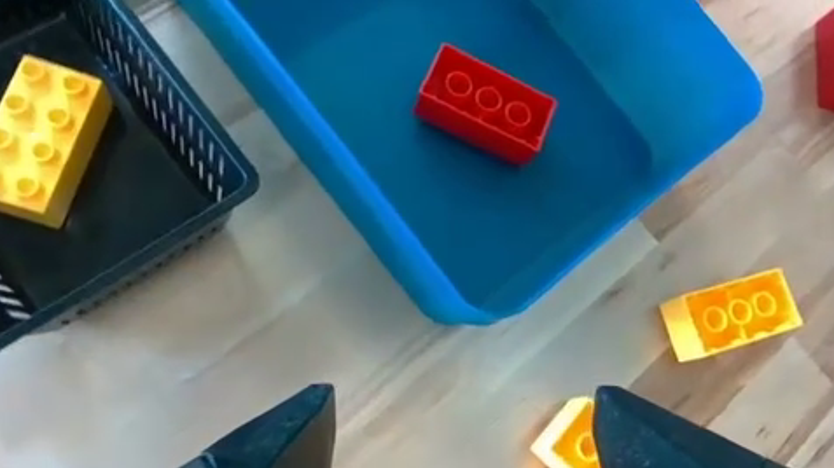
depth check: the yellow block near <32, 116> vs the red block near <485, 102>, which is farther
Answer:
red block
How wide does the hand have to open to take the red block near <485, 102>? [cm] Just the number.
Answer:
3.8
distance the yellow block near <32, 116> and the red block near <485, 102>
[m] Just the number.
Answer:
0.202
